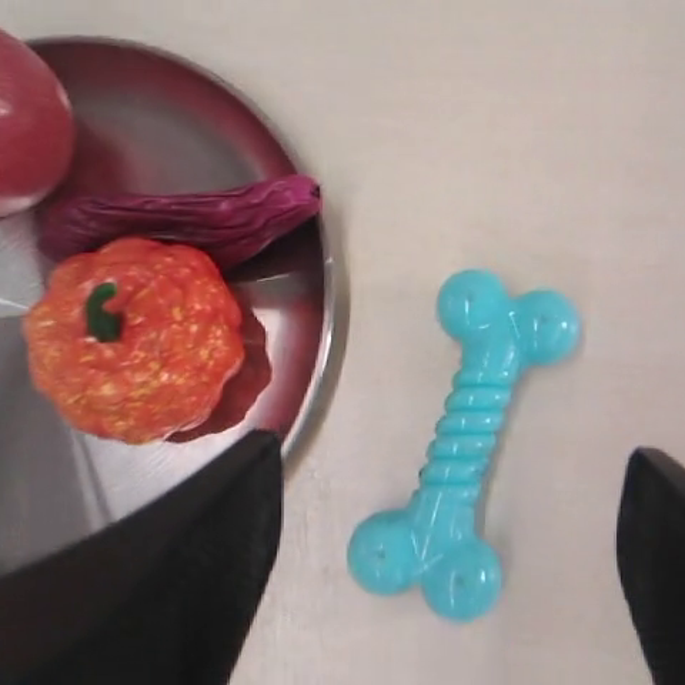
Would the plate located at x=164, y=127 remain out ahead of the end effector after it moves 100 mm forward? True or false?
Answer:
true
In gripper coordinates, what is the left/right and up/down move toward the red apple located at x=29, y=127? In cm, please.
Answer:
15.9 left, 4.5 up
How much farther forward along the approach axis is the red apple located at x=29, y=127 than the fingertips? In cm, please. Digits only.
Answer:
18.5
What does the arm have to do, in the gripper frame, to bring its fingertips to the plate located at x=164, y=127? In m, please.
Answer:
0.123 left, 0.040 up, 0.232 forward
